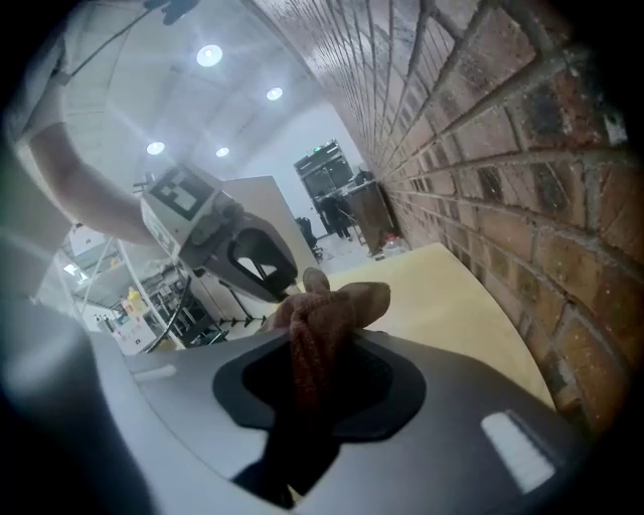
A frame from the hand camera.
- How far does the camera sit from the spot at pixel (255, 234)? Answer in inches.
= 7.7
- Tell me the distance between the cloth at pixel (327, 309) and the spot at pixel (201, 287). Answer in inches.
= 137.8
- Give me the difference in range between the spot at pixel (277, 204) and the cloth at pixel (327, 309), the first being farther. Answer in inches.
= 76.6
